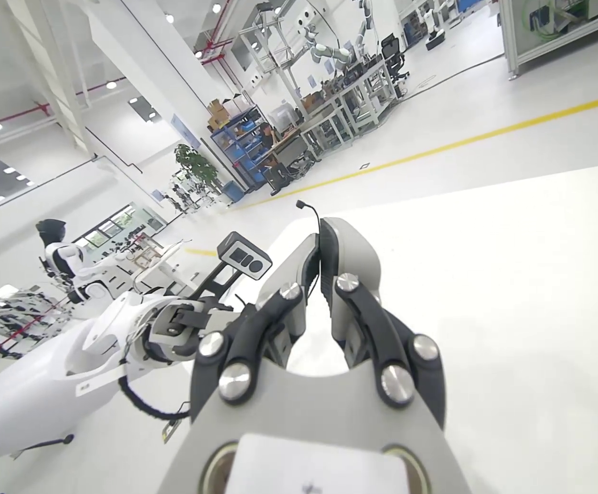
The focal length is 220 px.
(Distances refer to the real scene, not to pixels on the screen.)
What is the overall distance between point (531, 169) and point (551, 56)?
2009 mm

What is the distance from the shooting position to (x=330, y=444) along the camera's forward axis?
0.167 ft

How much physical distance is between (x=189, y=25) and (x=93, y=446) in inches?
288.03

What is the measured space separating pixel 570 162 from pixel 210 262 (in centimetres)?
369.5

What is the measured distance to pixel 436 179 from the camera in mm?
1606

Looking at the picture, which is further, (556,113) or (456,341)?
(556,113)

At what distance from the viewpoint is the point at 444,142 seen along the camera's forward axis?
191.1cm

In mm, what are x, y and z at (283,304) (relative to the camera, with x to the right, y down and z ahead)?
(-5, 22, 84)

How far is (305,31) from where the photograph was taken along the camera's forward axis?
2.915 m

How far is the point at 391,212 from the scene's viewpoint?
1.770 ft

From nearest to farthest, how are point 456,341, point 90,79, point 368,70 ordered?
point 456,341, point 368,70, point 90,79

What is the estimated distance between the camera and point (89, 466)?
1.722 metres

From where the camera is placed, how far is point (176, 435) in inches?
58.64

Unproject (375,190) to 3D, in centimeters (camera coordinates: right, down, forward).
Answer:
(78.3, -58.2, 205.1)

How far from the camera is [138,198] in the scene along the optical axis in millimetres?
6306

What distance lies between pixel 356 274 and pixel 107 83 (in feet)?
27.047

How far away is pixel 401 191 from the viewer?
1774 mm

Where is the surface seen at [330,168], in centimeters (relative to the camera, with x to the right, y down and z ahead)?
(52.5, -127.0, 330.2)

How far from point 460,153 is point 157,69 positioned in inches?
194.95

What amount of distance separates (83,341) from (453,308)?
490 millimetres

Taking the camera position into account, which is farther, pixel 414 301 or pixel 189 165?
pixel 189 165

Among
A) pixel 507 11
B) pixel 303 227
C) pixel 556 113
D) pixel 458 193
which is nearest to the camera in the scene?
pixel 458 193

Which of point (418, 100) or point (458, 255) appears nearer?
point (458, 255)
